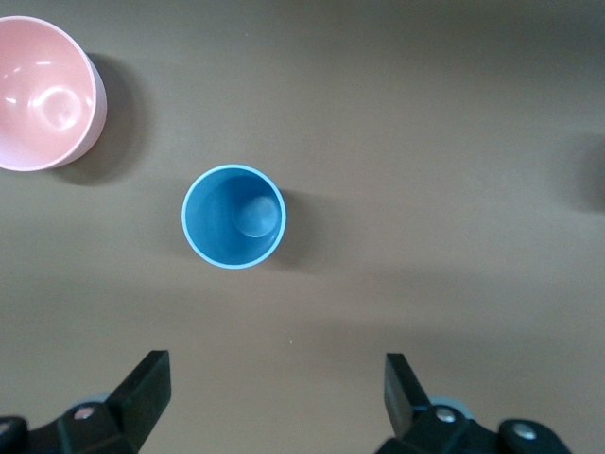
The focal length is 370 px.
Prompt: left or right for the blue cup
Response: Left!

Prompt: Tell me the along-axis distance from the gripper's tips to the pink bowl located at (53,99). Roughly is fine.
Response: 9 in from the fingertips.

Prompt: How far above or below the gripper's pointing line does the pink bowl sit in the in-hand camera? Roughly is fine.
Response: 7 in up in the tool frame.

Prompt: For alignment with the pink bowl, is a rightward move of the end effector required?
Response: No

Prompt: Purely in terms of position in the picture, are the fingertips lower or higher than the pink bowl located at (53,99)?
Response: The fingertips are lower in the picture.

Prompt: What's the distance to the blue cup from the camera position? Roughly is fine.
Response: Around 15 in.

